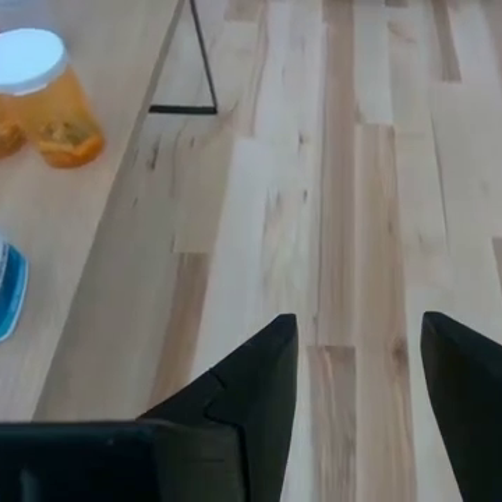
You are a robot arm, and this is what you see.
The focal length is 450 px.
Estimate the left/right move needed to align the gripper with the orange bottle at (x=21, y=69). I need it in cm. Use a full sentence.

Relative to the jaws, the side-to-side position of the orange bottle at (x=21, y=69) is 16.0 cm to the left.

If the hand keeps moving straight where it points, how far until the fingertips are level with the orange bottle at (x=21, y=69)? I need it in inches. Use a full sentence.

To be level with the orange bottle at (x=21, y=69), the gripper must still advance 5.8 in.

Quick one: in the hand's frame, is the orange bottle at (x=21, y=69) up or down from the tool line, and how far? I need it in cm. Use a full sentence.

The gripper's vertical error to the orange bottle at (x=21, y=69), expressed in its own frame, is 6.7 cm up.

